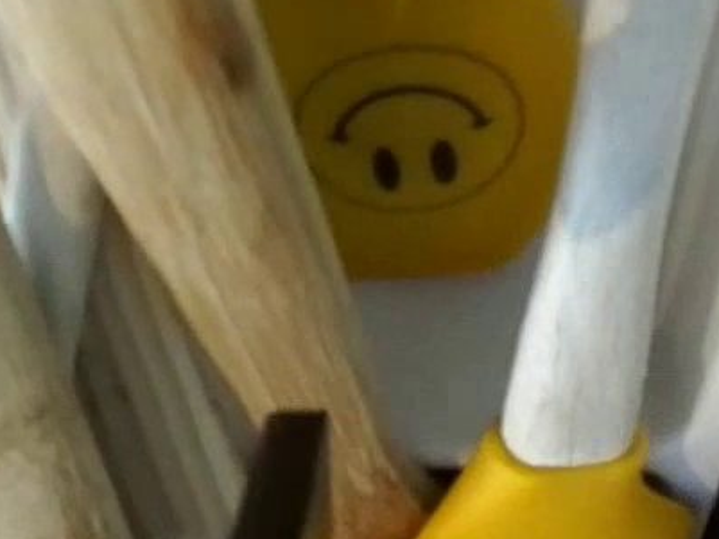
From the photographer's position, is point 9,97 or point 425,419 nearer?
point 9,97

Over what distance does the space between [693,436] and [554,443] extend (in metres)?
0.03

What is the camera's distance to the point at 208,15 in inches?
5.15

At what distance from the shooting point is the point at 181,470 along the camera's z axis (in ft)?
0.64

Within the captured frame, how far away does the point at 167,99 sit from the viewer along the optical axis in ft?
0.44

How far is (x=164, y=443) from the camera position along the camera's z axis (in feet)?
0.63

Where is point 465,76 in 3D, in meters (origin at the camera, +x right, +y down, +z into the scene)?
(0.016, -0.029, 0.198)

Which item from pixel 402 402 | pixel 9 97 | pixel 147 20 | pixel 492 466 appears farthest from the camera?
pixel 402 402

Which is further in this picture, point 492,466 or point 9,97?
point 492,466

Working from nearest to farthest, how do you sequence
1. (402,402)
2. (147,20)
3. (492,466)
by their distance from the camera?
(147,20), (492,466), (402,402)

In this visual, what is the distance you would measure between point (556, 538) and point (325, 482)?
73mm

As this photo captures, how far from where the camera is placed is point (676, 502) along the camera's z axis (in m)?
0.21

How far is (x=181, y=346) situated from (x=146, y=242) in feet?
0.10

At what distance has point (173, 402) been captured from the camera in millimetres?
189

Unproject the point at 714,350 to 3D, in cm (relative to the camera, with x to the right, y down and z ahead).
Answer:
(5.4, 1.2, 19.8)

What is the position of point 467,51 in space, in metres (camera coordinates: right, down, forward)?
(0.016, -0.032, 0.195)

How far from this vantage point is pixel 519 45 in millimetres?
194

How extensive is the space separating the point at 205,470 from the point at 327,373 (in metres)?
0.03

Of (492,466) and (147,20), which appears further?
(492,466)

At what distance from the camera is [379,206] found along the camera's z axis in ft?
0.72

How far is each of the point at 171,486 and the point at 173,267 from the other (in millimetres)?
49

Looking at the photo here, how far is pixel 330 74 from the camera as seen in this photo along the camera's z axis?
7.84 inches

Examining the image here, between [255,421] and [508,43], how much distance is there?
66 mm
